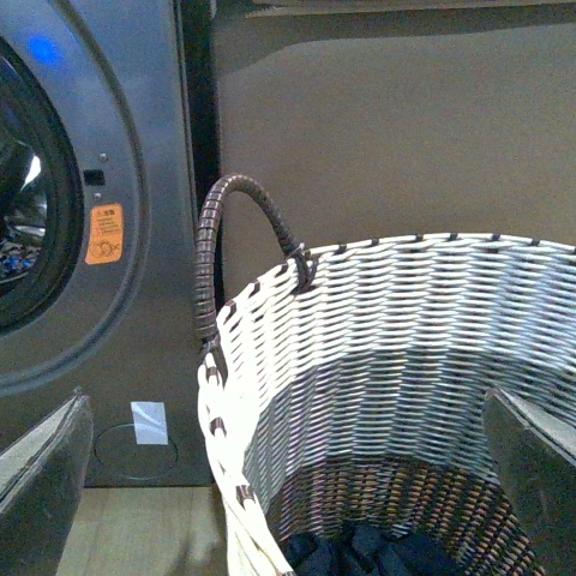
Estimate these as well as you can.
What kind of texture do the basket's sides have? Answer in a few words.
Woven, with horizontal ridges
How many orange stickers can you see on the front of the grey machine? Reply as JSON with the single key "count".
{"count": 1}
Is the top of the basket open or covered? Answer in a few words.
It is open
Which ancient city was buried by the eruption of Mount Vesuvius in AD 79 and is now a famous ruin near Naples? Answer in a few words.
Pompeii
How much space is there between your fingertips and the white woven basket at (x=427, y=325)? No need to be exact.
408 mm
